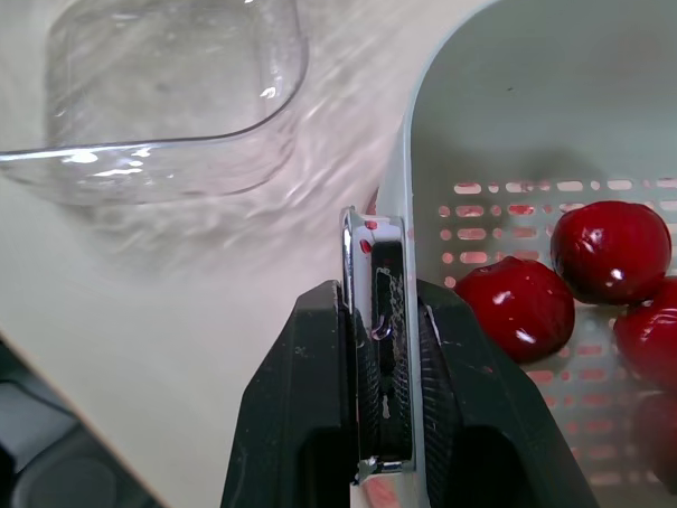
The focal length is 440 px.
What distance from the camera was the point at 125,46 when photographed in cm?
24.5

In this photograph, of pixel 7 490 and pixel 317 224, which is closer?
pixel 317 224

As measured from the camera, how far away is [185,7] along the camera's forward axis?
0.25 meters

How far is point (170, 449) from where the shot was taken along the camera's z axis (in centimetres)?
20.4

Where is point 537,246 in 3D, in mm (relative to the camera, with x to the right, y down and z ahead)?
(64, -2, 141)

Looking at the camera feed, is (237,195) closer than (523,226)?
No

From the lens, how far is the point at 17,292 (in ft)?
0.69

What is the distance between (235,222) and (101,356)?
0.303 feet

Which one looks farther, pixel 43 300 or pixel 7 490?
pixel 7 490

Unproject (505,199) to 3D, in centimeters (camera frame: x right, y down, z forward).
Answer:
(5.3, -1.7, 14.0)

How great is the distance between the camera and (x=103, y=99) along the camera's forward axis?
9.35 inches

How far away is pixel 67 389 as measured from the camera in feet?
0.67

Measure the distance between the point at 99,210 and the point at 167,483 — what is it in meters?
0.14

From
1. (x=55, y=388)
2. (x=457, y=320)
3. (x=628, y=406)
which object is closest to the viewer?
(x=457, y=320)

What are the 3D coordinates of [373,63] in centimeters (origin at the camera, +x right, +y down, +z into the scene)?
(2.0, -11.1, 25.7)

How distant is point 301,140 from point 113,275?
0.392ft

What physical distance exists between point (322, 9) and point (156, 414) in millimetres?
238

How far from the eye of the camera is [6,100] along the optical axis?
23.2 cm

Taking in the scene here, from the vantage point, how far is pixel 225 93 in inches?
9.61

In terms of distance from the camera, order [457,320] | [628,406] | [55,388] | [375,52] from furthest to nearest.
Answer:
[375,52]
[55,388]
[628,406]
[457,320]

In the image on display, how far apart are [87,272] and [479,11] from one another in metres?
0.21

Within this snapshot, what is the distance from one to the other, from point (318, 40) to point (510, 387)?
0.24 metres

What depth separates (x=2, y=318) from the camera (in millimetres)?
209
